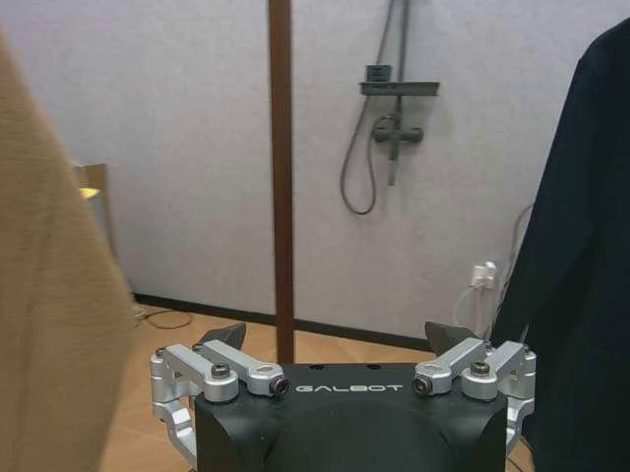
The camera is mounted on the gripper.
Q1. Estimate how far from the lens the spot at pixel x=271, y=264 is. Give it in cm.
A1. It's 181 cm away.

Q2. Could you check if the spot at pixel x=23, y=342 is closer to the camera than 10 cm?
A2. No

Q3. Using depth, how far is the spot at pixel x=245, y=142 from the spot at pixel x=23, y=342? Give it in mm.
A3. I get 1509 mm.

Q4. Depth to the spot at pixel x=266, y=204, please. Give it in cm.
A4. Close to 170 cm.

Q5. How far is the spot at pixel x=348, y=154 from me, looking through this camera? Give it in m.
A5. Approximately 1.56 m.

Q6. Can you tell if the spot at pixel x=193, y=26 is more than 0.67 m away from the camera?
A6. Yes

